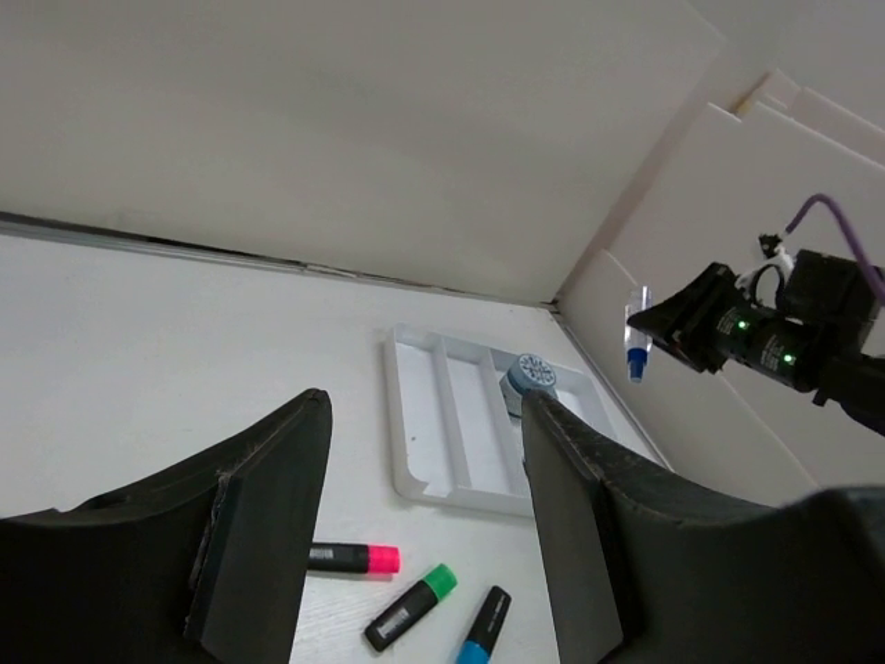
> to reach the pink cap do the jaws go right? (yes/no)
No.
> How far must I push the gripper forward so the fingertips line up with the pink cap in metres?
0.079m.
